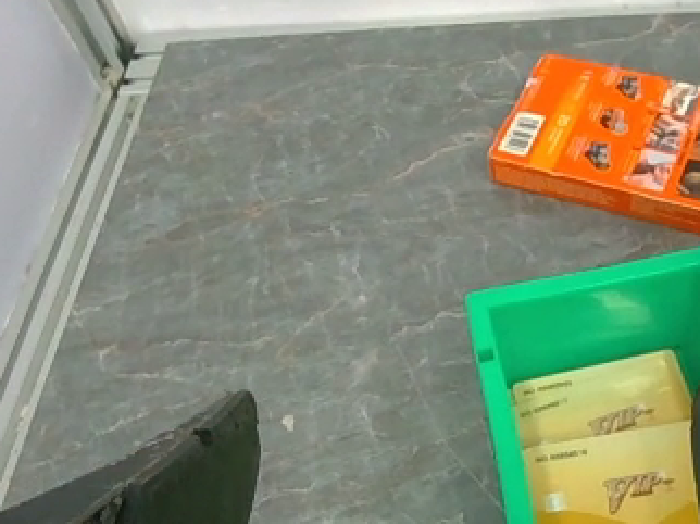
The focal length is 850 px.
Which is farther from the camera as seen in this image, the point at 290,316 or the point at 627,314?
the point at 290,316

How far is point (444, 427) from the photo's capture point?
441 mm

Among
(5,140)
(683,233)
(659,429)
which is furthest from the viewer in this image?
(5,140)

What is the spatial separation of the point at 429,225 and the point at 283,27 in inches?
9.38

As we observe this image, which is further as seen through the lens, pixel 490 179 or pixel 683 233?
pixel 490 179

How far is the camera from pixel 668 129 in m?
0.500

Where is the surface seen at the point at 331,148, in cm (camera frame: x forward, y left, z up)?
(58.3, 1.0, 7.5)

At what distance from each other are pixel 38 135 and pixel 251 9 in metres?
0.183

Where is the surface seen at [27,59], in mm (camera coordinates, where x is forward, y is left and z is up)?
(646, 223, 141)

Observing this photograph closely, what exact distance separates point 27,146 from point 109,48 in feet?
0.393

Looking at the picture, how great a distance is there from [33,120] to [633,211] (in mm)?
427

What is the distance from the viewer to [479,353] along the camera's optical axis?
0.371 metres

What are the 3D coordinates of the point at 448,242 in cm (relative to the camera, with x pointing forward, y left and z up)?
(51.5, -6.1, 1.2)

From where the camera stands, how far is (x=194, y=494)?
4.70 inches

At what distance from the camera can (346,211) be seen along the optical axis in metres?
0.547

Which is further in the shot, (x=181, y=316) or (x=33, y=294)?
(x=33, y=294)

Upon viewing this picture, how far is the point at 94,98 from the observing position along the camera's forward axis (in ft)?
2.341

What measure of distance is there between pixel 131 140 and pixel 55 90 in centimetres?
8.9

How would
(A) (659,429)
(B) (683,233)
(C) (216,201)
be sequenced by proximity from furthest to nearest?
1. (C) (216,201)
2. (B) (683,233)
3. (A) (659,429)

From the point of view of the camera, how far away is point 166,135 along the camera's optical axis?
627 mm

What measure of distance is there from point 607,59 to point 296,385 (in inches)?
12.38

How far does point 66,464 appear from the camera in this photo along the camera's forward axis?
0.480 meters

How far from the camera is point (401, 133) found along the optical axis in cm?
57.9
